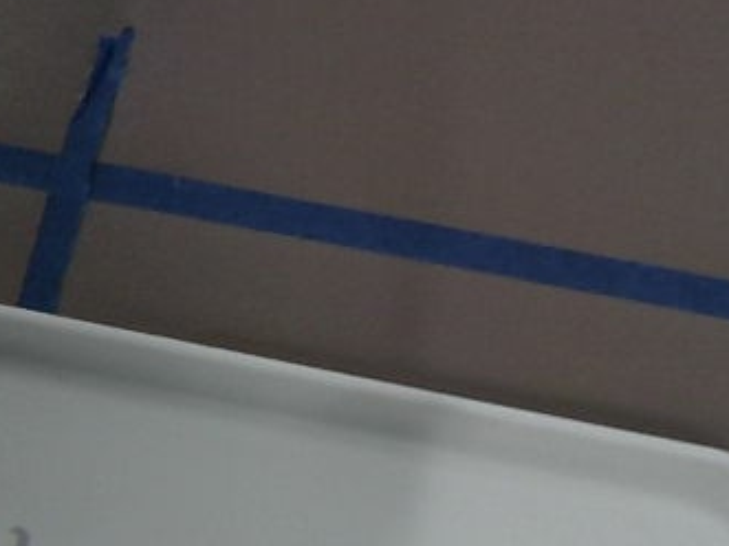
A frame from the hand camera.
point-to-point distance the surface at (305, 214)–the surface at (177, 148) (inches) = 1.5
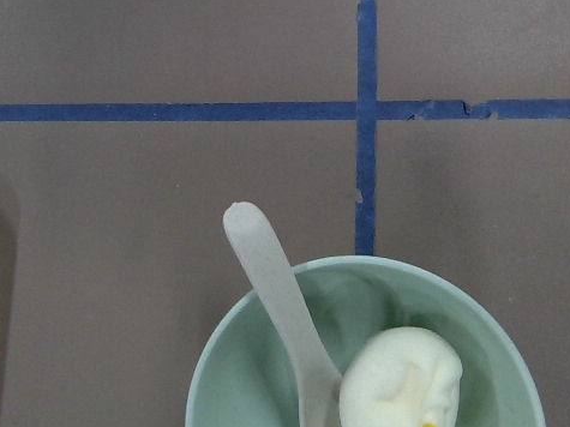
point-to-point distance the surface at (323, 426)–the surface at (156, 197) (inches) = 5.5
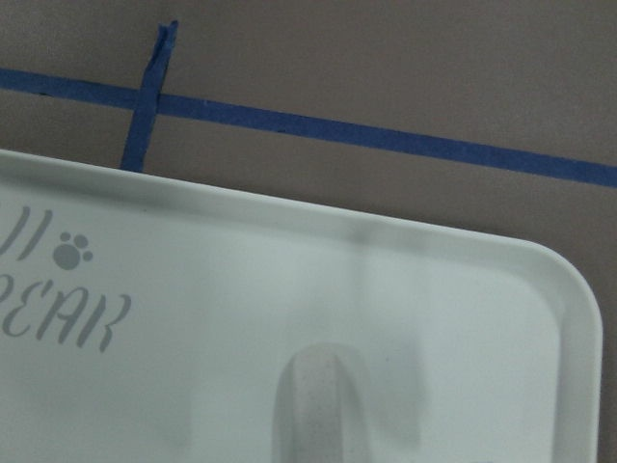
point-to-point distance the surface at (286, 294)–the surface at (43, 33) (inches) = 6.5
